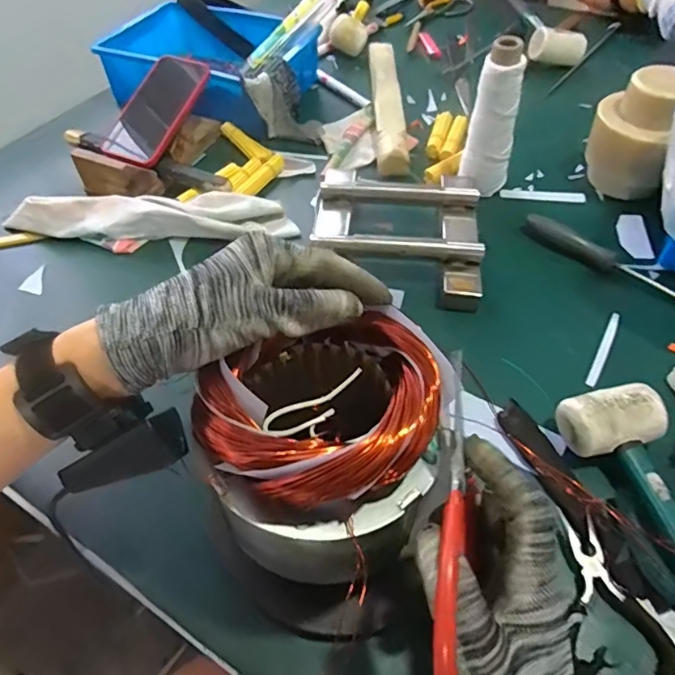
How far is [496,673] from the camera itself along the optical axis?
0.23 meters

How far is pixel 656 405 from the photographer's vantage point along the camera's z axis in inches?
16.27

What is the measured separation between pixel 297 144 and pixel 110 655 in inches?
39.68

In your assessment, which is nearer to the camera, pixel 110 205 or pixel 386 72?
pixel 110 205

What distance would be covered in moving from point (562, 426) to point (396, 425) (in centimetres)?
23.1

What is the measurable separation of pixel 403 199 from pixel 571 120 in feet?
1.04

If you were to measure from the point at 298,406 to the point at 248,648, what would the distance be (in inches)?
7.23

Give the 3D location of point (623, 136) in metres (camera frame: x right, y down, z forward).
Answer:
(0.322, -0.227, 0.602)

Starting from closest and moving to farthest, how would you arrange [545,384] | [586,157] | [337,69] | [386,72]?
[545,384] → [586,157] → [386,72] → [337,69]

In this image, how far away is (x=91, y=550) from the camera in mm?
404

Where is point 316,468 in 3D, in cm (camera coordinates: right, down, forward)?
(-1.0, 6.2, 25.3)

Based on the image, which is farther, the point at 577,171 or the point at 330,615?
the point at 577,171

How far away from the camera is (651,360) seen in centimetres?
49.8

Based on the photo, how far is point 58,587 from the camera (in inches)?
41.50

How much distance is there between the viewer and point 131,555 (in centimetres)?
40.5

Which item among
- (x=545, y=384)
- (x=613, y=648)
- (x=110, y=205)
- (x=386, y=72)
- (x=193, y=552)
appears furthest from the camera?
(x=386, y=72)

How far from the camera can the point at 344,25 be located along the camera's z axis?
2.761 ft

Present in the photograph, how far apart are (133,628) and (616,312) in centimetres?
103.3

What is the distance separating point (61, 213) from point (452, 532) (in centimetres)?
54.6

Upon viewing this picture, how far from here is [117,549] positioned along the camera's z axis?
0.40 meters

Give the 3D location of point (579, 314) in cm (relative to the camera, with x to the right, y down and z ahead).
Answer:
(24.2, -2.4, 53.9)

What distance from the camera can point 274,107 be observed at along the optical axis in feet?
2.30

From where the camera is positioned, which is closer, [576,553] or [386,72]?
[576,553]
